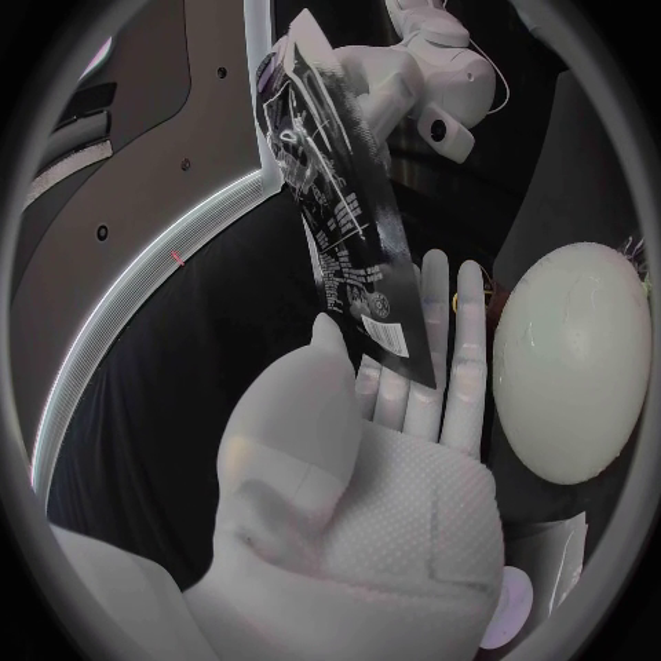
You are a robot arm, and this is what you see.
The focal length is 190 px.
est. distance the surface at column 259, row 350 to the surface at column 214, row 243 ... 90.2 cm
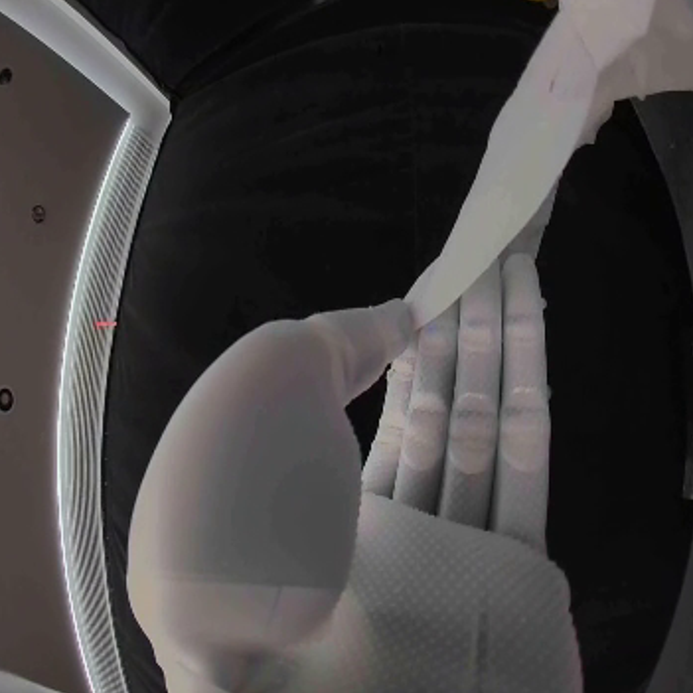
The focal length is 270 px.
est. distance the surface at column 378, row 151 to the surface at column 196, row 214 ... 68.3 cm
